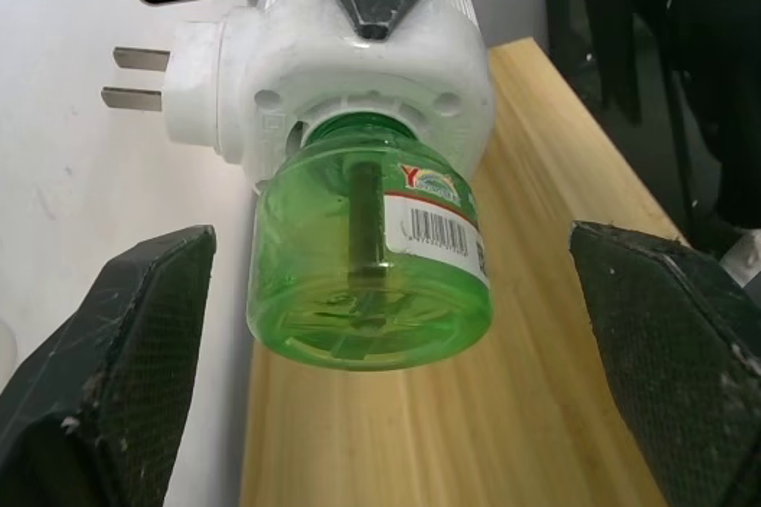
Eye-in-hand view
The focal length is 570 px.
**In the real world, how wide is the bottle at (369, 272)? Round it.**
4 cm

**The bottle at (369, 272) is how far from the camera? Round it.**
9 cm

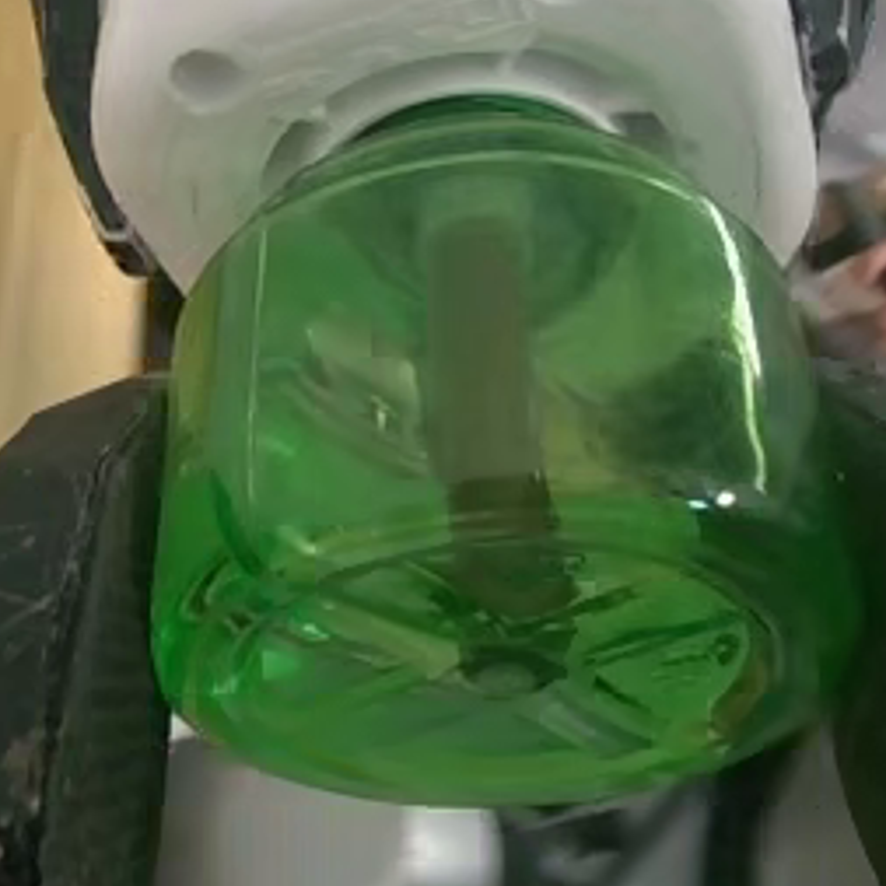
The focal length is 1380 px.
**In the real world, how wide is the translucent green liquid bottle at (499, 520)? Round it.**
4 cm

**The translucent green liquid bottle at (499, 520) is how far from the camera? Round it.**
7 cm

